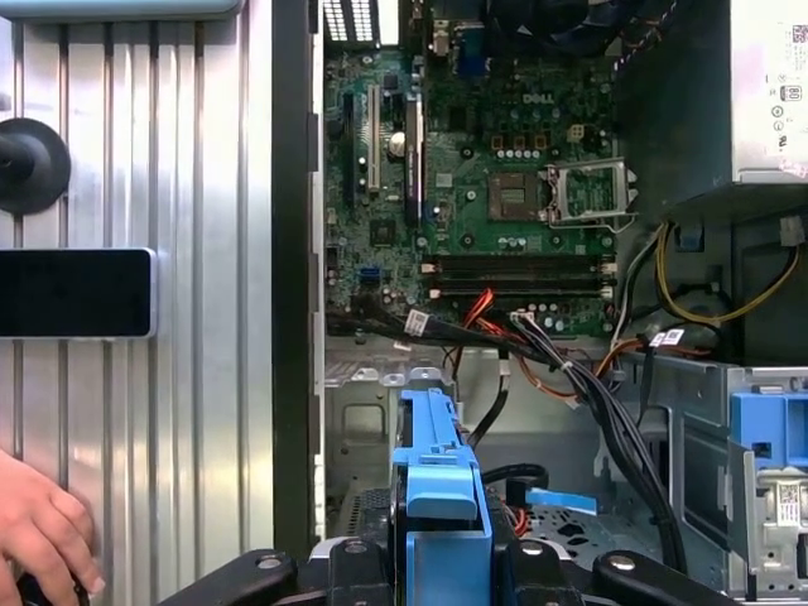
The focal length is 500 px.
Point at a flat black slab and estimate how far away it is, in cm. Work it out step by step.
Position in the image: (76, 294)
Edges: (78, 249), (78, 338)
Size in the image = 338 - 249 = 89 px
True size ≈ 7.7 cm
Depth = focal length · true size / size in the image = 500 · 7.7 / 89 = 43.3 cm
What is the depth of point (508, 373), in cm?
37.6
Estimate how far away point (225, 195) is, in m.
0.44
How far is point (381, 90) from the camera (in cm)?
42.0
